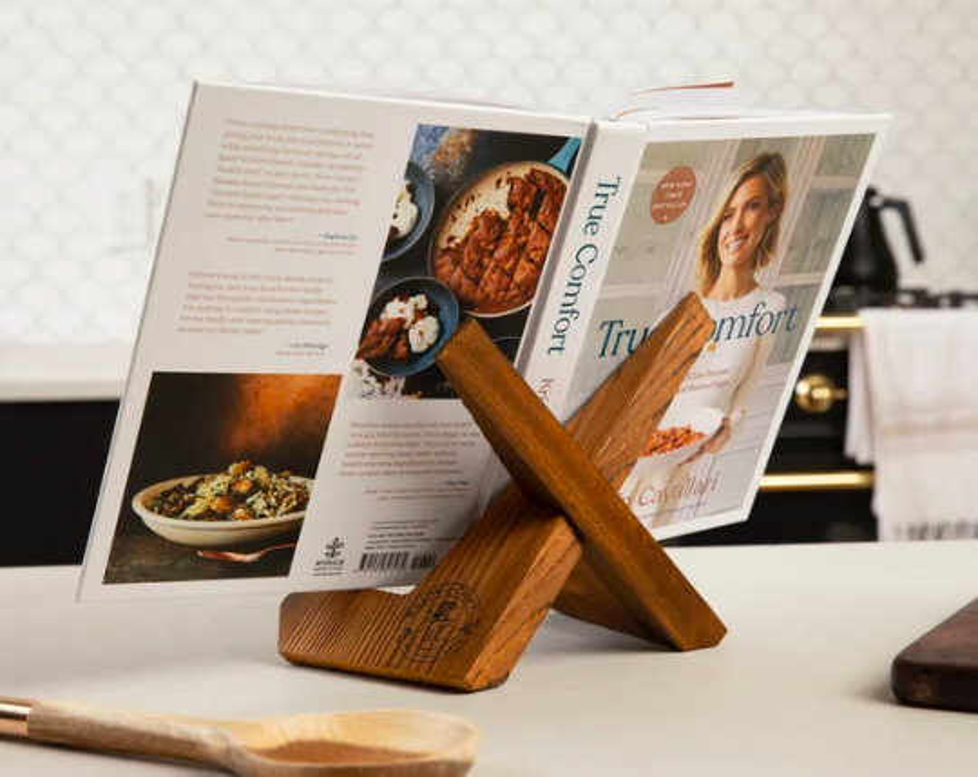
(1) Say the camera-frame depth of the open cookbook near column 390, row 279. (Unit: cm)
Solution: The camera is 101.4 cm from the open cookbook near column 390, row 279.
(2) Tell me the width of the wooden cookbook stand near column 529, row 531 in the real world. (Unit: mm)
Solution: Around 242 mm across.
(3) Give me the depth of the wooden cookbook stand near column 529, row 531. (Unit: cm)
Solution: Approximately 102.6 cm.
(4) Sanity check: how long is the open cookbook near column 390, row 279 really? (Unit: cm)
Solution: I'd put the open cookbook near column 390, row 279 at 38.8 cm.
